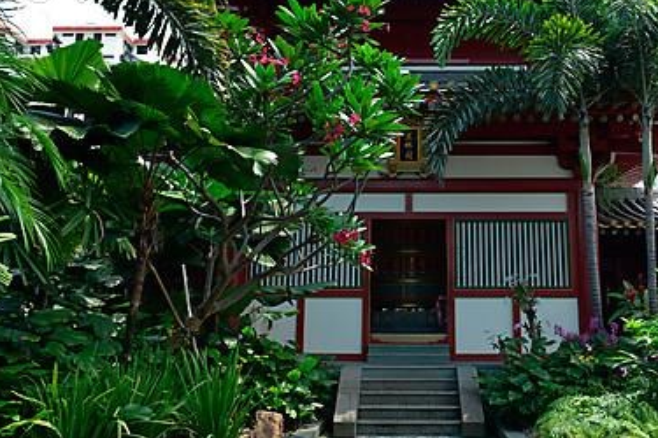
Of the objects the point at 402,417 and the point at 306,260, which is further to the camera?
the point at 402,417

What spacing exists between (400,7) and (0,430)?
8.72m

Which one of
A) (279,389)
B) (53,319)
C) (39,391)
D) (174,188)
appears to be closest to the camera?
(39,391)

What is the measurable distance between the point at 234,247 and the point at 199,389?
2523 mm

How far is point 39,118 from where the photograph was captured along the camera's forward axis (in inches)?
174

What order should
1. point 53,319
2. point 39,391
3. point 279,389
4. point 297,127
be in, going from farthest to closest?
point 297,127, point 279,389, point 53,319, point 39,391

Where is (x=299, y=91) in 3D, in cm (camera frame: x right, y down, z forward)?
(-25, -107, 617)

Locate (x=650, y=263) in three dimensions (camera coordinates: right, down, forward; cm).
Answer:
(364, 51, 809)

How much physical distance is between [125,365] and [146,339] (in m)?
1.13

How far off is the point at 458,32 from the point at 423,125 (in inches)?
69.9

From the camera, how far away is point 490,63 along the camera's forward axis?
441 inches

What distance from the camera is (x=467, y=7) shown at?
8306mm

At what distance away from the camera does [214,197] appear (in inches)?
259

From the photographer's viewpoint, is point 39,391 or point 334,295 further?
point 334,295

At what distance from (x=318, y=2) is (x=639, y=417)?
307 inches

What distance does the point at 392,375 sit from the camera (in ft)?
31.3

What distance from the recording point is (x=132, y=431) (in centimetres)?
436

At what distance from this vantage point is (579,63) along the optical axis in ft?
24.8

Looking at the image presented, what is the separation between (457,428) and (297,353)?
233 centimetres

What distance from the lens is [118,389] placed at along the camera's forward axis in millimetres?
4391

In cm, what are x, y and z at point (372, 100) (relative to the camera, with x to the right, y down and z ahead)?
(37, -100, 616)

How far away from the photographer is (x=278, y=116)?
6154 millimetres

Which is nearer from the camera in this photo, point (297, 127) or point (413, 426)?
point (413, 426)
